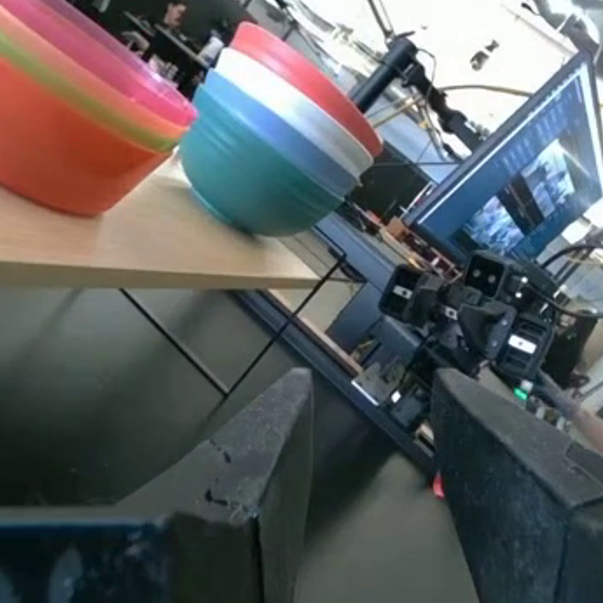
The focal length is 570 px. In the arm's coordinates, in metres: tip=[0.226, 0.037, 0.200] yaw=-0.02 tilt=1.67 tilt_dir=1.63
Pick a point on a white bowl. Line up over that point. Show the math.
White bowl: pixel (245, 72)
Where the gripper would land: below the image
Gap right in the image: about -0.119 m
Gap up in the image: about 0.316 m
Image right, in the arm's axes = (cos(yaw), sin(yaw)) = (cos(-0.02), sin(-0.02)) = (1.000, -0.020)
Image up, in the arm's axes = (-sin(yaw), cos(yaw)) = (0.020, 1.000)
Move = gap right * image right + gap up * image up = -0.119 * (1.000, -0.020) + 0.316 * (0.020, 1.000) = (-0.113, 0.318) m
New position = tip + move = (0.226, 0.037) + (-0.113, 0.318) = (0.113, 0.355) m
Distance to move = sqrt((-0.113)^2 + 0.318^2) = 0.337 m
Lined up already (within 0.02 m)? 0.337 >= 0.02, so no
